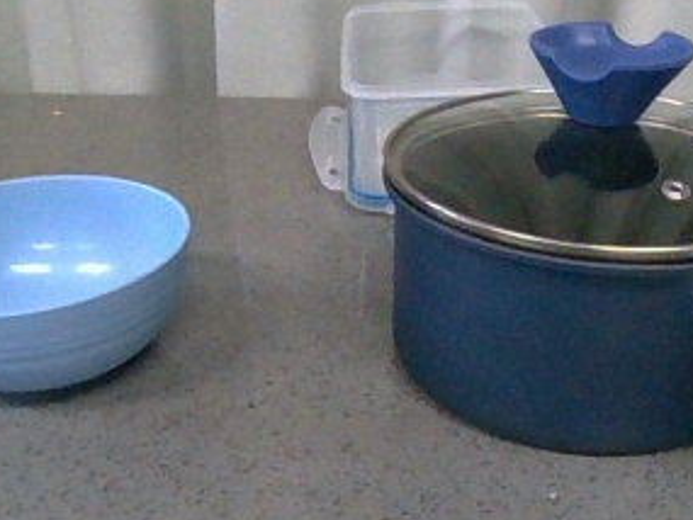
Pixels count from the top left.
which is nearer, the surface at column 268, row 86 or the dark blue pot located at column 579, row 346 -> the dark blue pot located at column 579, row 346
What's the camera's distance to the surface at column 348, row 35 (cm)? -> 66.6 cm
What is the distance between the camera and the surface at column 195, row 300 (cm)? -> 47.4 cm
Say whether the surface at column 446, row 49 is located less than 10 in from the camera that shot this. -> nope
